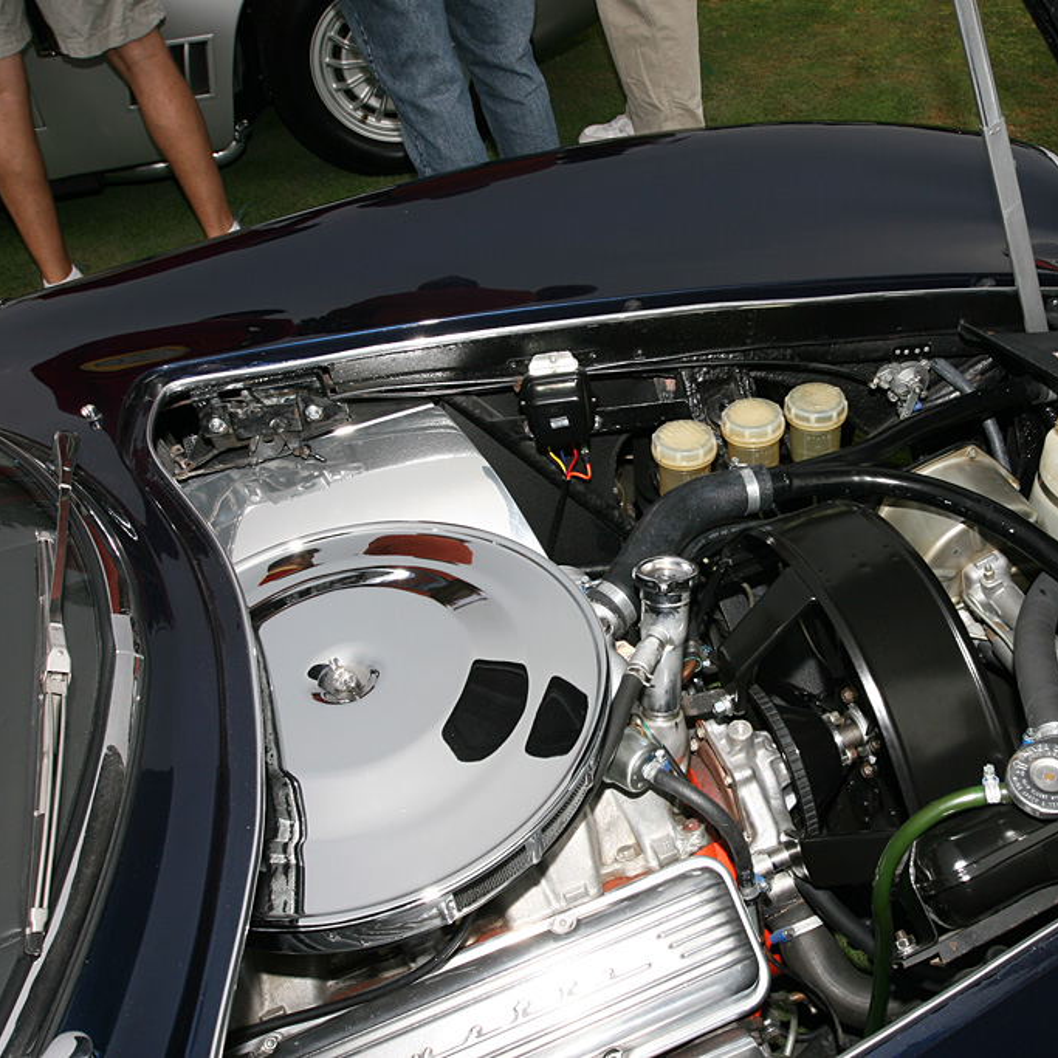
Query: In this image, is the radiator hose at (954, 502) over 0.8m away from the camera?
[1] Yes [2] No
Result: [1] Yes
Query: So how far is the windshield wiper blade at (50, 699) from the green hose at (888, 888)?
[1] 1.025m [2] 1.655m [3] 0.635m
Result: [3] 0.635m
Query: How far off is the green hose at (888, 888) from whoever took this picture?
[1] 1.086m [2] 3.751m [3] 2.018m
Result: [1] 1.086m
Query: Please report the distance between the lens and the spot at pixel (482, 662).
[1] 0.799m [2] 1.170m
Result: [2] 1.170m
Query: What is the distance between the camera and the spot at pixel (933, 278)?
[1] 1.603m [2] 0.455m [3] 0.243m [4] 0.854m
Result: [1] 1.603m
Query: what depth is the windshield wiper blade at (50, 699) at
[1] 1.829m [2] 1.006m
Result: [2] 1.006m
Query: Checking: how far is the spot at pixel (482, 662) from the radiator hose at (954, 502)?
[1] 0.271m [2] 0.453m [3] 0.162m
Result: [2] 0.453m
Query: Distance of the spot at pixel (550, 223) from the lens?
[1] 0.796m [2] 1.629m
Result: [2] 1.629m
